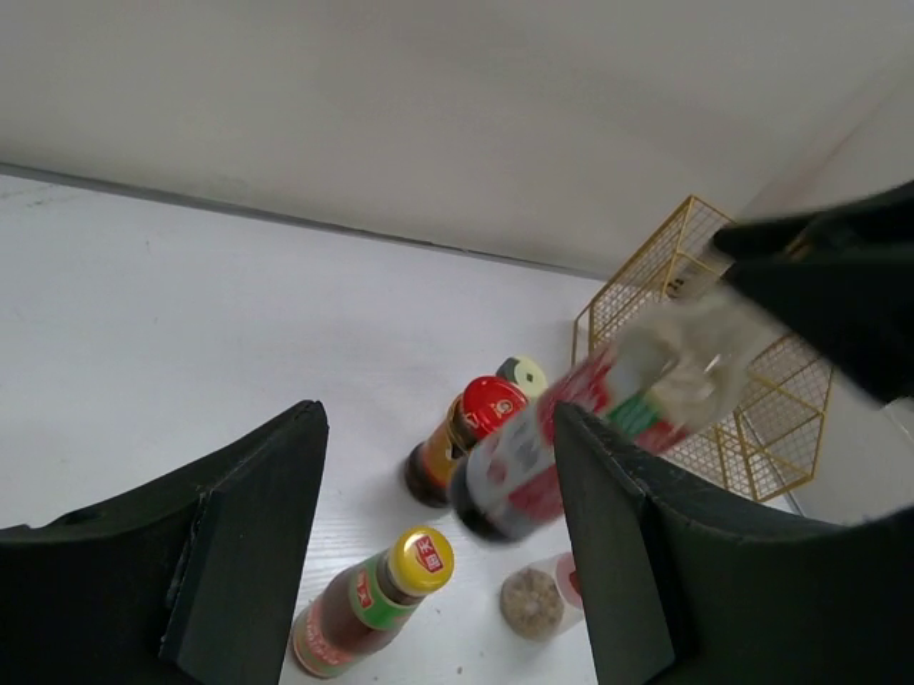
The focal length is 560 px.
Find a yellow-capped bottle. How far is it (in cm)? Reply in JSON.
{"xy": [373, 598], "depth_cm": 30.1}
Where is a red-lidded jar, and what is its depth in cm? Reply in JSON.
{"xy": [490, 400], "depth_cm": 44.1}
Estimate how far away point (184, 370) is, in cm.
48.5
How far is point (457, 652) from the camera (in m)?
0.448
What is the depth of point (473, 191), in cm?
72.9
